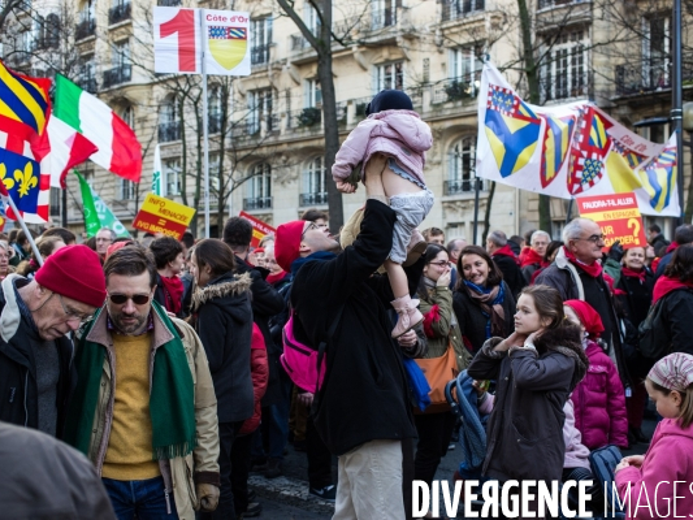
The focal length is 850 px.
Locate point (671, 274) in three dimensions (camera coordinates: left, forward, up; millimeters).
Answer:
(-2665, 6931, -123)

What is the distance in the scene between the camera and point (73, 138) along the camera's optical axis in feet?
35.2

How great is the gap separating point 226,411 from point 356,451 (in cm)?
176

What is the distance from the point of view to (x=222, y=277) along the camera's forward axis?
5.24 meters

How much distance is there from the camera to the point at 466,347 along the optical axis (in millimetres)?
6708

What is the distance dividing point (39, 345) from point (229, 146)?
119 ft

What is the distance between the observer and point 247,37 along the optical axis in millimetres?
13292

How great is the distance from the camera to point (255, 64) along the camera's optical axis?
37.7m

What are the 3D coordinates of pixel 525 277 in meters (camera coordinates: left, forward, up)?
(-2.12, 10.02, -0.21)

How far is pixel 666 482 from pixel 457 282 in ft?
10.8

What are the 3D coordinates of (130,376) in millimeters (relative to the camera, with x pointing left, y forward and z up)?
(896, 3546, -483)

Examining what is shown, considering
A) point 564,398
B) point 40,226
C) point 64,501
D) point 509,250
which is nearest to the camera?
point 64,501

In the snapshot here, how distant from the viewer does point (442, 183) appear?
32102mm

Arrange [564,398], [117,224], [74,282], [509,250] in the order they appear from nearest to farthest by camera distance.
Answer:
[74,282]
[564,398]
[509,250]
[117,224]

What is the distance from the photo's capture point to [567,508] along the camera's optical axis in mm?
4918

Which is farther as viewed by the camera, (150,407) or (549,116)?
(549,116)

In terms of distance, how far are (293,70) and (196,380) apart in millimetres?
33845

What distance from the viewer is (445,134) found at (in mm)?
31695

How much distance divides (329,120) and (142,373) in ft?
37.0

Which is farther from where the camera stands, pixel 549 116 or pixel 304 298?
pixel 549 116

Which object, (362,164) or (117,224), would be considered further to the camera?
(117,224)

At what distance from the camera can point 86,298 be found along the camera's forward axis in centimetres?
317

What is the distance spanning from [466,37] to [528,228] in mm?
7322
